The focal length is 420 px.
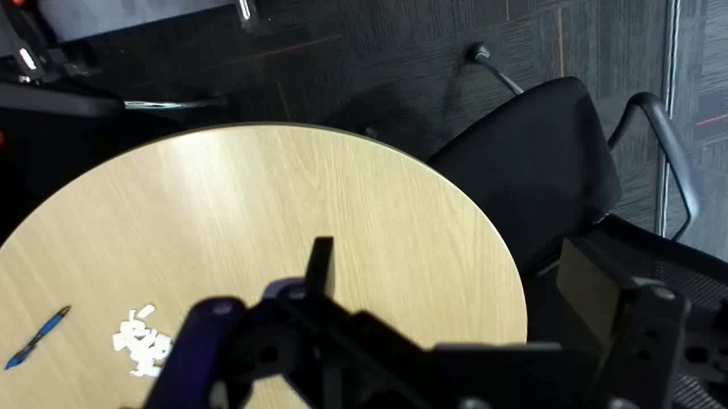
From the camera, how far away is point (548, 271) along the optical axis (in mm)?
1045

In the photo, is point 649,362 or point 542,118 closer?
point 649,362

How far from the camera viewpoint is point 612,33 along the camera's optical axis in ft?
5.438

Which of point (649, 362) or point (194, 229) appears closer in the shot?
point (649, 362)

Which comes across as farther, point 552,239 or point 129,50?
point 129,50

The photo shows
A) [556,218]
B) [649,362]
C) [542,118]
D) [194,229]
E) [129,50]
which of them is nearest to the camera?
[649,362]

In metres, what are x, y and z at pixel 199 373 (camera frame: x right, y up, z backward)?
(-0.034, -0.034, -0.085)

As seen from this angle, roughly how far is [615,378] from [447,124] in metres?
1.660

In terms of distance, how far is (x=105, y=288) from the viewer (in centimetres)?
60.2

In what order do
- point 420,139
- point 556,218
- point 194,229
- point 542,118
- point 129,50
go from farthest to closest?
1. point 420,139
2. point 129,50
3. point 556,218
4. point 542,118
5. point 194,229

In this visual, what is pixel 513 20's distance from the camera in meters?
1.567

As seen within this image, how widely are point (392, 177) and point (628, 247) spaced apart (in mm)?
690

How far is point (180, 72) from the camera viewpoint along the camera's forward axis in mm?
1419

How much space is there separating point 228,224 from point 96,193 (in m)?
0.173

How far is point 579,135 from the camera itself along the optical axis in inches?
39.90

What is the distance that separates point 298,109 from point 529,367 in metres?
1.530

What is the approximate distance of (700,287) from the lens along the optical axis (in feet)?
2.758

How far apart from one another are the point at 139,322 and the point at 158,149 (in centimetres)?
26.9

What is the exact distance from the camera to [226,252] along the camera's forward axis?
24.36 inches

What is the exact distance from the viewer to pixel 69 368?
634mm

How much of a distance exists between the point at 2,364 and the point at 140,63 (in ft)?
3.520

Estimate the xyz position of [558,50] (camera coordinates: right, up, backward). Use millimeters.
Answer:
(753, 613, -1642)

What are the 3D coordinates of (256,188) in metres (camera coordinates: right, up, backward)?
(-0.158, 0.025, -0.595)
